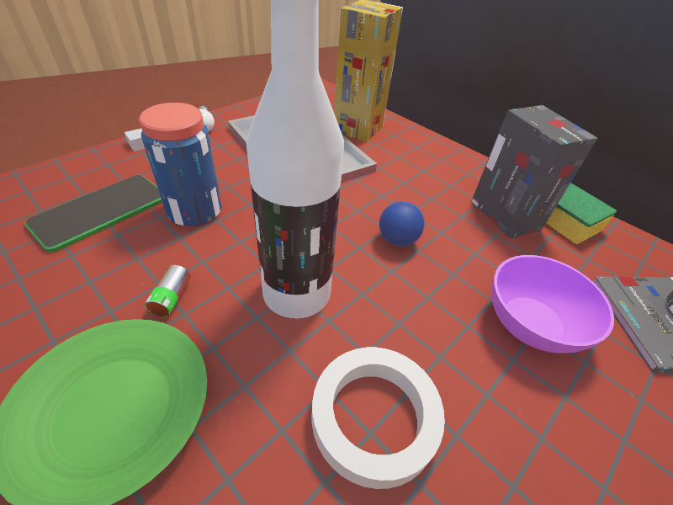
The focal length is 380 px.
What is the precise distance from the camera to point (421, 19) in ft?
2.750

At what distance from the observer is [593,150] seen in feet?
2.362

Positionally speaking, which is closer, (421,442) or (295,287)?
(421,442)

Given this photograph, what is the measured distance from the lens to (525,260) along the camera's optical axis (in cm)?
42.4

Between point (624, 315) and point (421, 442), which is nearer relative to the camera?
point (421, 442)

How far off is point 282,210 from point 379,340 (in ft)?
0.577

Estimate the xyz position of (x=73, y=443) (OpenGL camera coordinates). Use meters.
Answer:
(-0.207, -0.150, -0.298)

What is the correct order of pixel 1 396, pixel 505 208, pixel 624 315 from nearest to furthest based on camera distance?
1. pixel 1 396
2. pixel 624 315
3. pixel 505 208

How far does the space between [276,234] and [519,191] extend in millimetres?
333

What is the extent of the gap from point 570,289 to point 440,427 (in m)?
0.231

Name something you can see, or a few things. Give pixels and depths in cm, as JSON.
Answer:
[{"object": "battery", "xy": [167, 290], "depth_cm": 38.3}, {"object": "bowl", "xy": [550, 305], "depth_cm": 42.8}, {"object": "phone", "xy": [92, 213], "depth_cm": 48.1}, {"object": "box", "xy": [530, 168], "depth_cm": 45.8}]

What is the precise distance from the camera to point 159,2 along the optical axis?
2.197 meters

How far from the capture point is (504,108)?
80.1cm

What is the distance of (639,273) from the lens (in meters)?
0.485

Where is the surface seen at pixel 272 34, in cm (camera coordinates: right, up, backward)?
(-4.0, 13.7, -23.7)

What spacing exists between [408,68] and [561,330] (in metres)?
0.740

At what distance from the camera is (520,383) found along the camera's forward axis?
0.365 metres

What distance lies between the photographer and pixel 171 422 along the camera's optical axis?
1.013 feet
